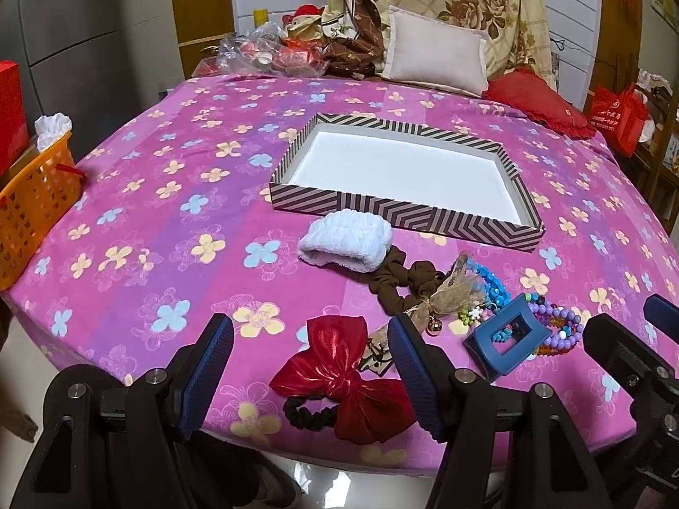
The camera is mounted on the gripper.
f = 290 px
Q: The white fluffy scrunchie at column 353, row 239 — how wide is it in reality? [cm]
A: 5.1 cm.
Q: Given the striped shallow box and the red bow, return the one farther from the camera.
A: The striped shallow box.
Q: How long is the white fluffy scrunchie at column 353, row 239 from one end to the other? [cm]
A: 7.5 cm.
